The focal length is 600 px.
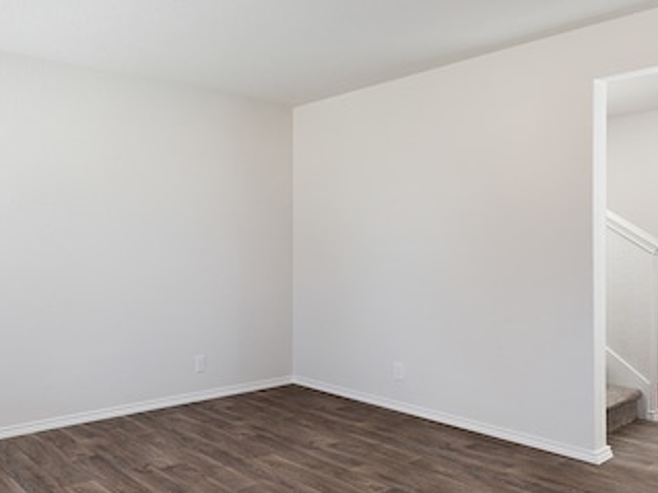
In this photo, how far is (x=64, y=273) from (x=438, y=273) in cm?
262

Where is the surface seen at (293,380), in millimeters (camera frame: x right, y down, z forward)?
(-340, 1222, 5447)

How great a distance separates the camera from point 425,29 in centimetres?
372

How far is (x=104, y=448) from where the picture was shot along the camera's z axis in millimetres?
3434

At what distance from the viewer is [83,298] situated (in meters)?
3.94

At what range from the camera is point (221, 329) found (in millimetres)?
4891

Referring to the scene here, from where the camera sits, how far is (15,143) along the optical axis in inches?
142

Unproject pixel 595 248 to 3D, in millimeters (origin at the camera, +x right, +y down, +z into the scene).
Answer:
(1465, 25, 3827)

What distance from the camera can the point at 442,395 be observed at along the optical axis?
4.44 m

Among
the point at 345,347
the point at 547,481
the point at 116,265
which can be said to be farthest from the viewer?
the point at 345,347

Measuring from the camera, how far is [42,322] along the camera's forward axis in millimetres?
3712

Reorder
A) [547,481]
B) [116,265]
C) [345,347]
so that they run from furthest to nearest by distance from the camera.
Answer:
[345,347], [116,265], [547,481]

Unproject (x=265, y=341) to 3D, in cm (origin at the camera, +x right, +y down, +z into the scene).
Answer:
(-58, 84, 524)

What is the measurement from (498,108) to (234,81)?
1848 millimetres

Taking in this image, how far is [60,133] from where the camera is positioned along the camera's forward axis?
3.84 m

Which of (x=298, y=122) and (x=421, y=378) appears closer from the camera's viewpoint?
(x=421, y=378)

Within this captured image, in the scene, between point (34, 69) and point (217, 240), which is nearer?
point (34, 69)

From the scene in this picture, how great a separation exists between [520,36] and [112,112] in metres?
2.65

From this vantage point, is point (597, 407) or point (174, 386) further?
point (174, 386)

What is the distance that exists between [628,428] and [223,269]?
3.08 meters

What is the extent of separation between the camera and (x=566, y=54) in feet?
12.9

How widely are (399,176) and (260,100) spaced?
139 centimetres

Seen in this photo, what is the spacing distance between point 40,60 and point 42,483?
8.77 ft
